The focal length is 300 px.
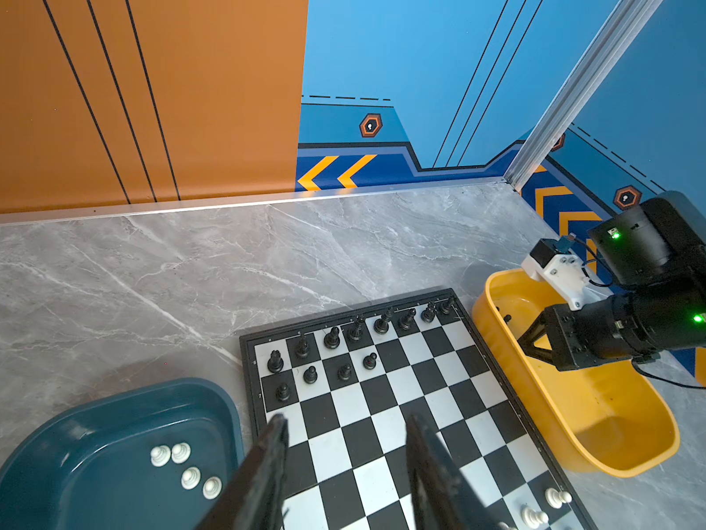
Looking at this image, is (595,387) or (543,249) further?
(595,387)

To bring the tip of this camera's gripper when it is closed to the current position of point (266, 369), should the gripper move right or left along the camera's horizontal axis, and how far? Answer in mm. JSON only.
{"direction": "left", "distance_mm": 95}

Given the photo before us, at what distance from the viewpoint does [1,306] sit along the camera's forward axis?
330 mm

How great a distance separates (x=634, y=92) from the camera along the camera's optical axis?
567mm

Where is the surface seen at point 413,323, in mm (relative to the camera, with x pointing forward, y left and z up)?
(413, -82, -76)

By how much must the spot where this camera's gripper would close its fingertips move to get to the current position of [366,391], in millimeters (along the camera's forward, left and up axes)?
(249, -17, -86)

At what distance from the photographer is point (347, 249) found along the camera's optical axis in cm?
49.7

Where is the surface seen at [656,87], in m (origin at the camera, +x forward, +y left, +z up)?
(0.539, -0.547, 0.298)

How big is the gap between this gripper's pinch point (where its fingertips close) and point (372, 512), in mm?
250

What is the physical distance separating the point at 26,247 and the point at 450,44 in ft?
2.210

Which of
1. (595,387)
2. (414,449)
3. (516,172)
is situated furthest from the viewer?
(516,172)

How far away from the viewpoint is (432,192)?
0.652 meters

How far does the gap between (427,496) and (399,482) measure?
0.267 metres

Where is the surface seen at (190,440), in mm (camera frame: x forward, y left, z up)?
(293, 161, -161)

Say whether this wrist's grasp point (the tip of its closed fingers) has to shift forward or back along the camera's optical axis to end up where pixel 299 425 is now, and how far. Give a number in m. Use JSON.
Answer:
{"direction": "forward", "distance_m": 0.213}

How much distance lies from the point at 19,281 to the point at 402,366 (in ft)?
1.556

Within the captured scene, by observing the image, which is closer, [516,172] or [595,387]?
[595,387]

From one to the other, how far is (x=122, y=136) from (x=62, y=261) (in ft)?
0.572

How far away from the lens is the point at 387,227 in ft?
1.816

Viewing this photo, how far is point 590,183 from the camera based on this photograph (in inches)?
25.81

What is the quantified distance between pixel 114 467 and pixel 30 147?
39.0cm

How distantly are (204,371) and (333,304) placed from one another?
0.178 meters

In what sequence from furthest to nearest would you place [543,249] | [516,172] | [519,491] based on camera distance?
[516,172] → [543,249] → [519,491]

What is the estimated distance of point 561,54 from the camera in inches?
22.90

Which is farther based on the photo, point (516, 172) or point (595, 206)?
point (516, 172)

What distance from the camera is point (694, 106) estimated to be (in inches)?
19.78

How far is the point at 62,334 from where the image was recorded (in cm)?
32.8
